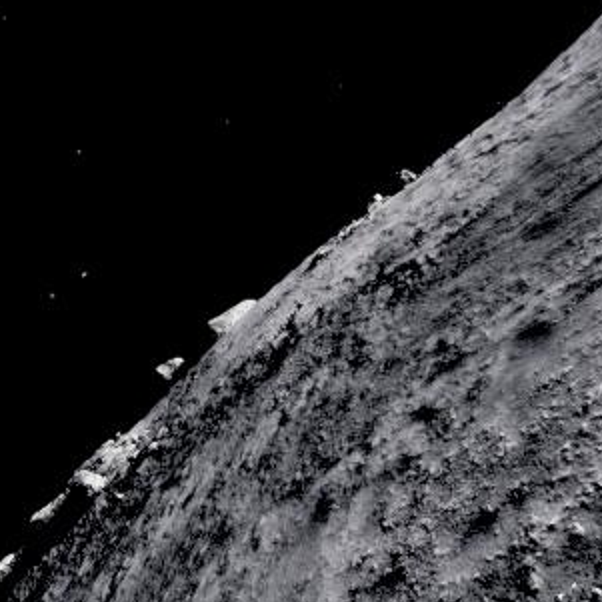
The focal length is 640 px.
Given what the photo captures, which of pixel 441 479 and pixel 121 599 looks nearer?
pixel 441 479

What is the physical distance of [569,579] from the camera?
3.91 meters

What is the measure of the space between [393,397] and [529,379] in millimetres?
4772

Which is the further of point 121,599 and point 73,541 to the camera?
point 73,541

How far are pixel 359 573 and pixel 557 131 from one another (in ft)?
41.6

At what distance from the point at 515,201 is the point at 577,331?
27.7 ft

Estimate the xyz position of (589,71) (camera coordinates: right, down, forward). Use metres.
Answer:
(8.88, -7.08, 18.44)

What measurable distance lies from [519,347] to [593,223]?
2708mm

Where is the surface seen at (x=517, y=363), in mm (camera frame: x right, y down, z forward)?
(2429, 644, 7262)

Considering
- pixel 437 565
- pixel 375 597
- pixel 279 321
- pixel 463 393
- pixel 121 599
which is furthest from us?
pixel 279 321

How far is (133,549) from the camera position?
22.4 m

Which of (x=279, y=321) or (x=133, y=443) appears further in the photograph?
(x=133, y=443)

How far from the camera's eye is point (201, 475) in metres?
21.7

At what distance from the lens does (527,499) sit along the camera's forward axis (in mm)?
4981

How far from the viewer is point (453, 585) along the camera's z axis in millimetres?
5121

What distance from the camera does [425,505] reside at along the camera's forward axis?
678cm

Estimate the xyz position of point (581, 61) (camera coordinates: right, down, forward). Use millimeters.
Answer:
(10194, -8725, 21725)

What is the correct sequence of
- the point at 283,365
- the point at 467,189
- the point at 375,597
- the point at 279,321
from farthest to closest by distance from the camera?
1. the point at 279,321
2. the point at 283,365
3. the point at 467,189
4. the point at 375,597

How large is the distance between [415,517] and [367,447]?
3.45 metres

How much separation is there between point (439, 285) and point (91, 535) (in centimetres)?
2926

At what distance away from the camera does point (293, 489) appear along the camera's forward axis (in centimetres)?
1223

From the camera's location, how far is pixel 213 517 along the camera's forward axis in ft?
51.2

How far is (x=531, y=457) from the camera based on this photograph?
538cm
